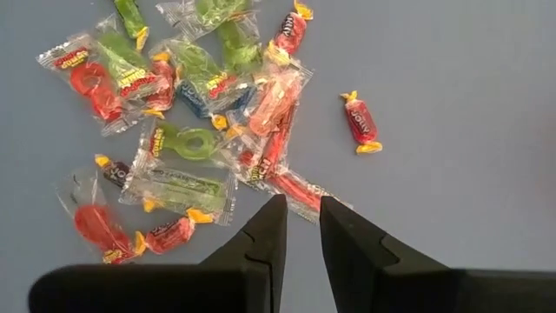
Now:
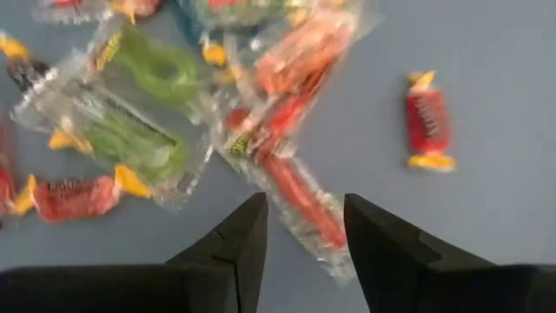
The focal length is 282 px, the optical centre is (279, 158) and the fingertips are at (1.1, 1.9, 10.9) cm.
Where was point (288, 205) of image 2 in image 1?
[293, 199]
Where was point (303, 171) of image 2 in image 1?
[296, 176]
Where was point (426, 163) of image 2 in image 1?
[366, 149]
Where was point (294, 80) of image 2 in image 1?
[274, 124]
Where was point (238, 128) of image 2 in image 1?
[250, 164]
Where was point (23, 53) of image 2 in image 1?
[108, 161]
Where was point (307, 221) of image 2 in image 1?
[306, 205]
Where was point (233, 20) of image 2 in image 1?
[226, 99]
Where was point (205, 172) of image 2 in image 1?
[237, 196]
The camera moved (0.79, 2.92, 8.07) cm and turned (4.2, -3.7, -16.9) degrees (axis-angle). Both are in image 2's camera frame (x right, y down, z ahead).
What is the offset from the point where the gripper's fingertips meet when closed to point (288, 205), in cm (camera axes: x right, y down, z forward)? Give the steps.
In image 1: (293, 199)
Lens distortion: small
Corrected for the turn = (293, 199) rotated by (-4.2, 3.7, 16.9) degrees = (296, 225)
Parallax in y = 225 - 205 = 20 px
Pixels from centre = 225 - 158 = 67 px
Depth = (focal length * move down - pixels from centre * move ahead) / parallax = (282 * 2.92 - 67 * 8.07) / 20 = (823.44 - 540.69) / 20 = 282.75 / 20 = 14.1 cm
Right of the camera = (x - centre x) * depth / focal length = (288 - 279) * 14.1 / 282 = 0.4 cm
Down from the camera = (y - centre y) * depth / focal length = (205 - 158) * 14.1 / 282 = 2.3 cm
From the fingertips = (right, down, depth) - fingertips = (0.4, 2.3, 14.1) - (1.1, 1.9, 10.9) = (-0.7, 0.4, 3.2) cm
Between the fingers? no
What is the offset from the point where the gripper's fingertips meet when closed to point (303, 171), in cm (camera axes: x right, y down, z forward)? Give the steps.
In image 1: (296, 176)
Lens distortion: small
Corrected for the turn = (296, 176) rotated by (-4.2, 3.7, 16.9) degrees = (305, 204)
Parallax in y = 204 - 171 = 33 px
Pixels from centre = 204 - 158 = 46 px
Depth = (focal length * move down - pixels from centre * move ahead) / parallax = (282 * 2.92 - 46 * 8.07) / 33 = (823.44 - 371.22) / 33 = 452.22 / 33 = 13.7 cm
Right of the camera = (x - centre x) * depth / focal length = (303 - 279) * 13.7 / 282 = 1.2 cm
Down from the camera = (y - centre y) * depth / focal length = (171 - 158) * 13.7 / 282 = 0.6 cm
From the fingertips = (right, down, depth) - fingertips = (1.2, 0.6, 13.7) - (1.1, 1.9, 10.9) = (0.1, -1.3, 2.8) cm
Between the fingers? no
